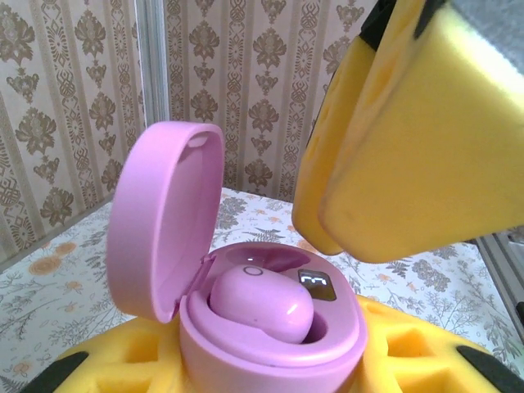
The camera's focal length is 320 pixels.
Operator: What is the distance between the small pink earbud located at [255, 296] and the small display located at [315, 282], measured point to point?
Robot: 24 mm
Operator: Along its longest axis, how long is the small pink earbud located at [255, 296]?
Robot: 23 mm
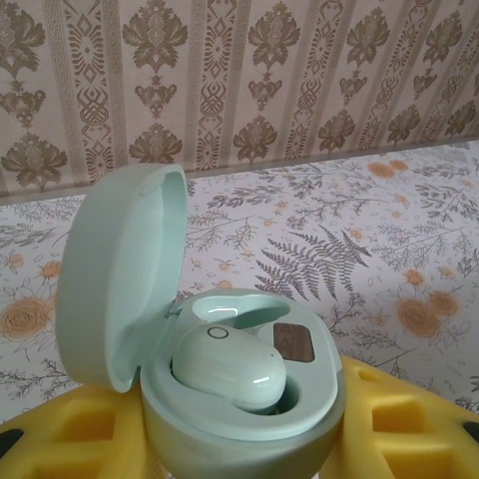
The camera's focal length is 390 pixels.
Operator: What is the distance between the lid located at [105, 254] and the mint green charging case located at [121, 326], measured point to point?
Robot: 27 mm
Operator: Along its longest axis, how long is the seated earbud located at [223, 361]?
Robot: 20 mm
